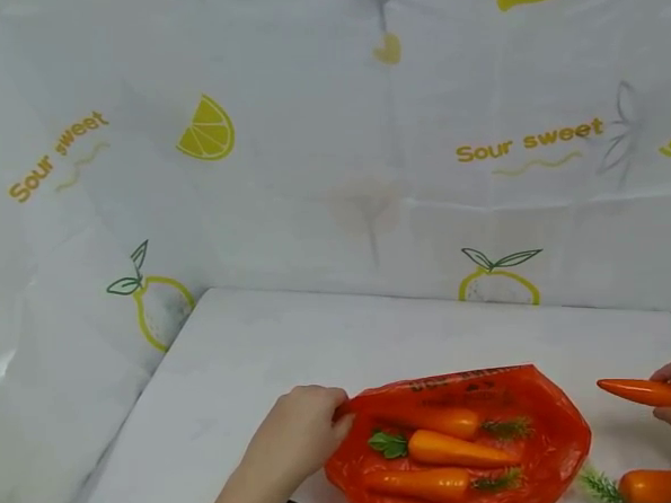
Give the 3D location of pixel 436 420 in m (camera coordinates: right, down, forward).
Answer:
(0.133, 0.246, 0.680)

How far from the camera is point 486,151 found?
0.615m

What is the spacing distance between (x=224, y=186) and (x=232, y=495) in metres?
0.442

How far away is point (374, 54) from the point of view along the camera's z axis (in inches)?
21.89

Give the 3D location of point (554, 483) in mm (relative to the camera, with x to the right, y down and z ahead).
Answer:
(245, 288, 563)

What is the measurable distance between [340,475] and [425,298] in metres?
0.366

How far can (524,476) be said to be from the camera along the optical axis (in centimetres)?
58.8

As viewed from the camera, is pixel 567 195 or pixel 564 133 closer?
pixel 564 133

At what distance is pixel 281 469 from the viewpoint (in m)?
0.525

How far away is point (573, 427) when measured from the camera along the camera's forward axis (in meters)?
0.587

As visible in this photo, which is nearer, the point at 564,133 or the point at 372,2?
the point at 372,2

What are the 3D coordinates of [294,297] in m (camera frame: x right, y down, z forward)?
(-0.068, 0.090, 0.936)

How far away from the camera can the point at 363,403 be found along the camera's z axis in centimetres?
62.8

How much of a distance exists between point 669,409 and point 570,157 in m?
0.333

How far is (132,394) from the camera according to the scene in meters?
0.817

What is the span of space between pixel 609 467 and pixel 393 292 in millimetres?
425

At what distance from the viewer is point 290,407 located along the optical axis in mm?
576

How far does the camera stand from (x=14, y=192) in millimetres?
670

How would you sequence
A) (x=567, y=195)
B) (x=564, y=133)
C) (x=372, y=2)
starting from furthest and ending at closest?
(x=567, y=195) > (x=564, y=133) > (x=372, y=2)

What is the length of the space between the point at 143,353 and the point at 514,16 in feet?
2.374

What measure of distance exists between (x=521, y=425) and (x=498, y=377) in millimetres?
83

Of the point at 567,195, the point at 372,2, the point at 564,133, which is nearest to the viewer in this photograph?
the point at 372,2
